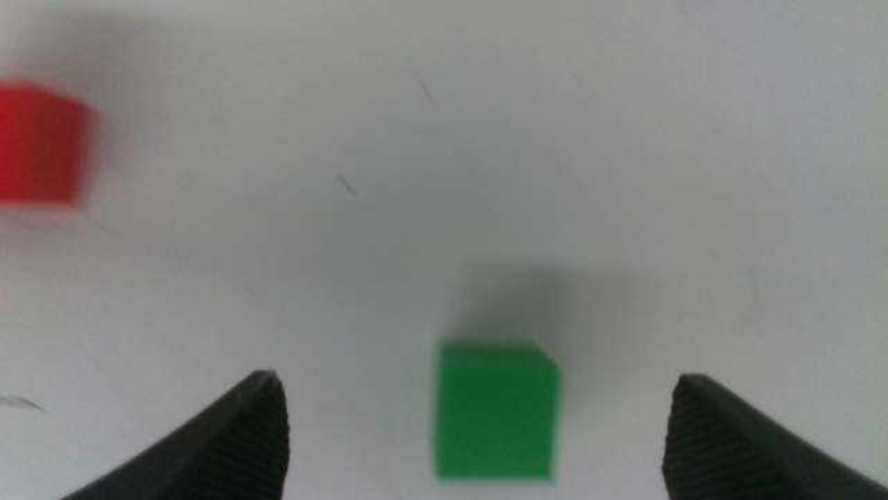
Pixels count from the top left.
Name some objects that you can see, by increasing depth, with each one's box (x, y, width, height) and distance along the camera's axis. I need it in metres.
1. green cube: [434, 343, 125, 136], 0.245 m
2. red cube: [0, 82, 90, 124], 0.265 m

